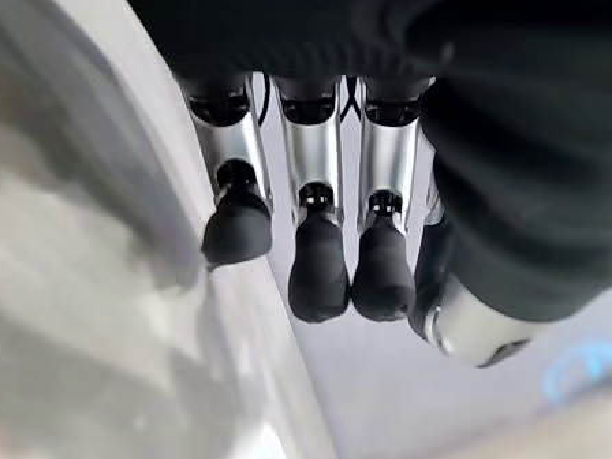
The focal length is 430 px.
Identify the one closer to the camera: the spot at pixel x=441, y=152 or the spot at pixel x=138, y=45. The spot at pixel x=441, y=152
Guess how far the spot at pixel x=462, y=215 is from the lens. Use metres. 0.072 m
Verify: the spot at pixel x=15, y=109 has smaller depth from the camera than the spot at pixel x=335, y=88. Yes
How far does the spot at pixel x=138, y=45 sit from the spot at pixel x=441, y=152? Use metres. 0.147 m
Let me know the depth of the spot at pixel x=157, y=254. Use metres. 0.116 m
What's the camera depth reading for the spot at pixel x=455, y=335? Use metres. 0.116 m
